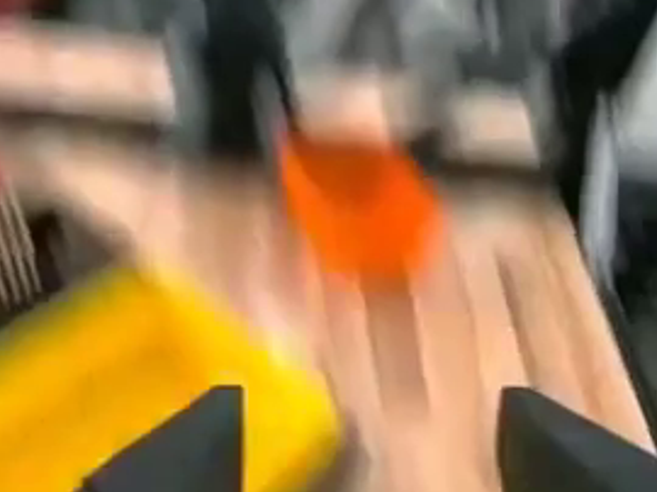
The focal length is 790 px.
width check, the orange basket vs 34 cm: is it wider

No

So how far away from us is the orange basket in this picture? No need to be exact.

78 cm

